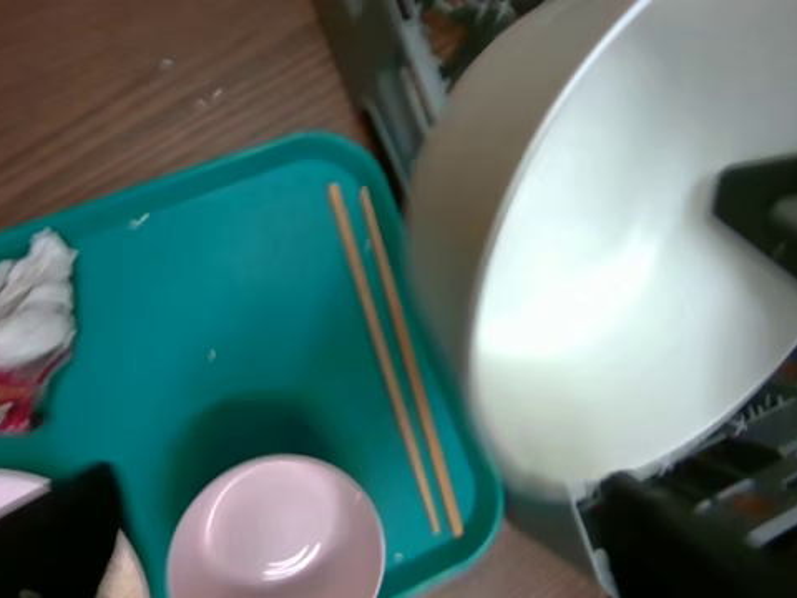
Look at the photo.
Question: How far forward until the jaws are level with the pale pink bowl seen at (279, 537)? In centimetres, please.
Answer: 17.1 cm.

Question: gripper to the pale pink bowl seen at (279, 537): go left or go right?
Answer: Left.

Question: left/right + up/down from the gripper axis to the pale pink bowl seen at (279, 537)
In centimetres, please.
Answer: 5.3 cm to the left, then 21.4 cm down.

